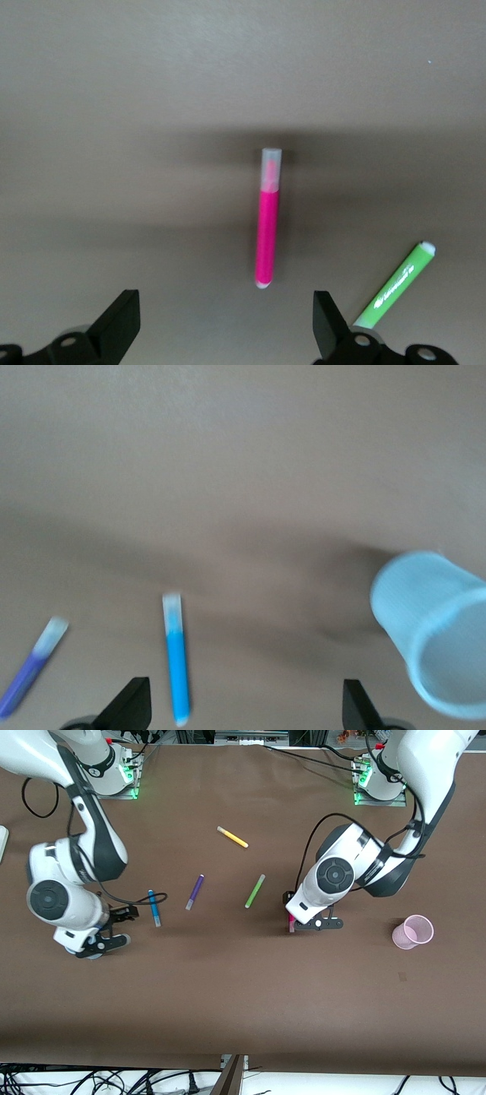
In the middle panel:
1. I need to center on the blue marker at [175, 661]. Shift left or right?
left
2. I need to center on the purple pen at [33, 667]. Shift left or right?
left
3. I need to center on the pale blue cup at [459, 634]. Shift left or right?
right
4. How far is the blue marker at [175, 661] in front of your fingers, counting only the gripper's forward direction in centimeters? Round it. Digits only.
14
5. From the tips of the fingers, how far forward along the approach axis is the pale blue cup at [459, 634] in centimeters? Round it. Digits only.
11
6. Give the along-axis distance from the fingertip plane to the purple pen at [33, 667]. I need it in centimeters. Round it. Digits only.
14
